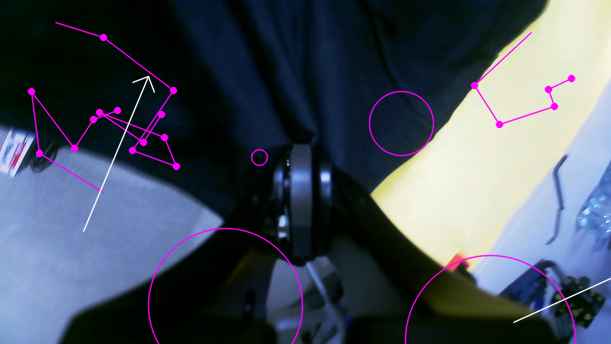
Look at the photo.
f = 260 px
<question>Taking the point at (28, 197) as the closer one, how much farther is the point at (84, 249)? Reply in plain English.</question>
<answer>Along the depth axis, the point at (84, 249) lies beyond the point at (28, 197) by 4.4 inches.</answer>
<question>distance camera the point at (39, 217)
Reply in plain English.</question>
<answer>The point at (39, 217) has a depth from the camera of 29.3 inches.</answer>
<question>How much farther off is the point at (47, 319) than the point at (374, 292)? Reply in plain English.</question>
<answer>The additional distance from the camera to the point at (47, 319), beyond the point at (374, 292), is 31.2 inches.</answer>
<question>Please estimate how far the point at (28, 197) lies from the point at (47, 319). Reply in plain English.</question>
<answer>The point at (47, 319) lies at a distance from the point at (28, 197) of about 17.9 inches.</answer>
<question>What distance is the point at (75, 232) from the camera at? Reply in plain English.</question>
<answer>The point at (75, 232) is at a depth of 31.5 inches.</answer>
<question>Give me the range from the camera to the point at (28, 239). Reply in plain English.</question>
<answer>The camera is separated from the point at (28, 239) by 29.6 inches.</answer>
